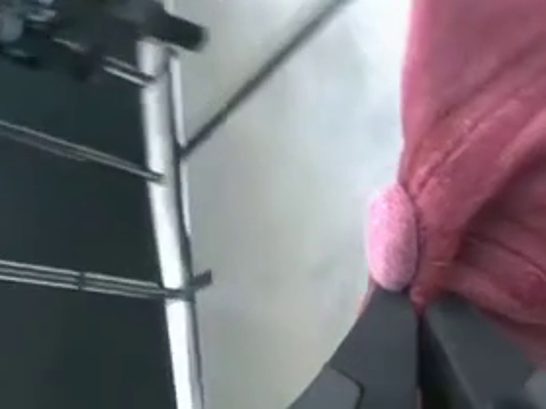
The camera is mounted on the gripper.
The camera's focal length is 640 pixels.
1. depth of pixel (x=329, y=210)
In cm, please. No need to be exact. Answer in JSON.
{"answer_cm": 174}
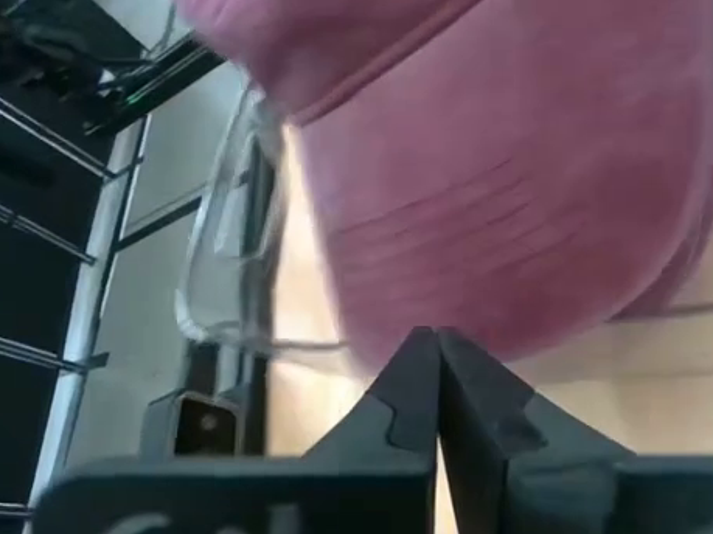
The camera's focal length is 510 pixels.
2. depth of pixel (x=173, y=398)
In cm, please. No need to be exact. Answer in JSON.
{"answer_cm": 26}
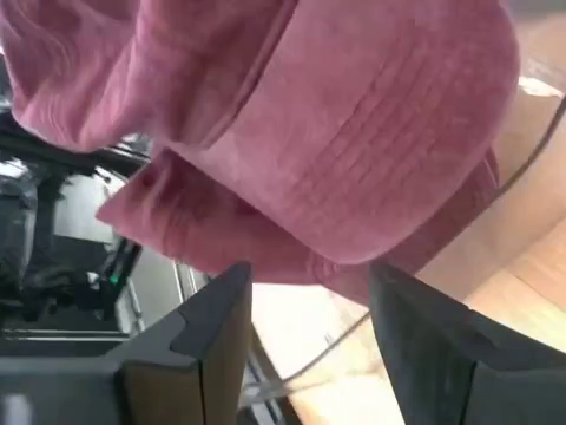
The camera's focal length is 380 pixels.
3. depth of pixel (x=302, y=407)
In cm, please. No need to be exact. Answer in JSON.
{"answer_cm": 31}
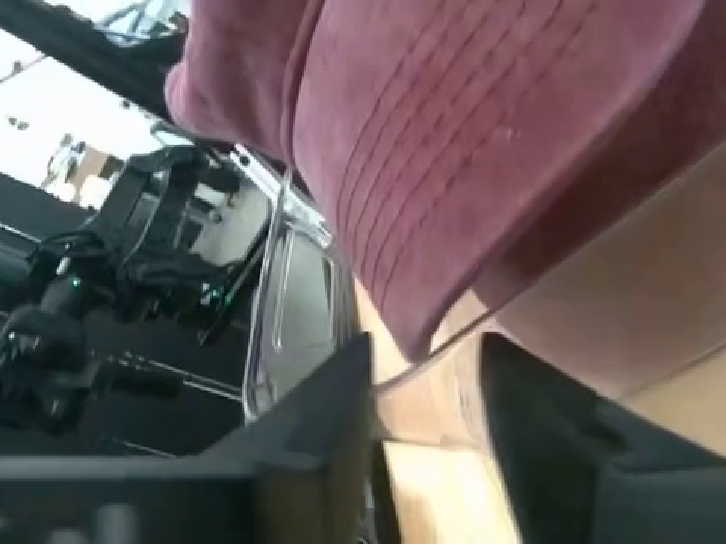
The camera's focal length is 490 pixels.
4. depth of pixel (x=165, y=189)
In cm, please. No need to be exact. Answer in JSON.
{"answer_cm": 71}
